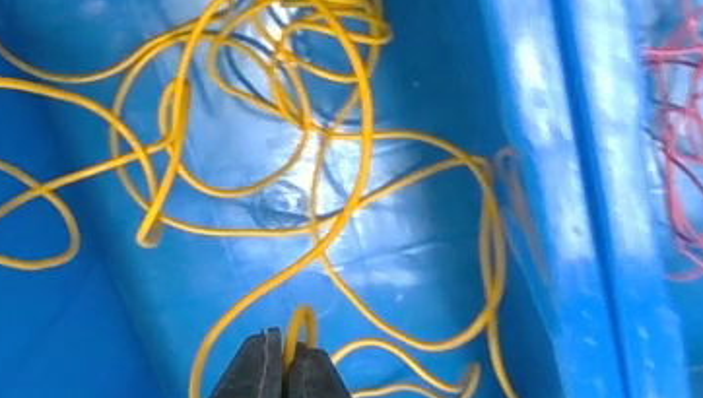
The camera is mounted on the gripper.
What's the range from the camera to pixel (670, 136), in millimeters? 256 mm
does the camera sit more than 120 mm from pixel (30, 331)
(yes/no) yes
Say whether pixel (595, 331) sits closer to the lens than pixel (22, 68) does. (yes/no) yes
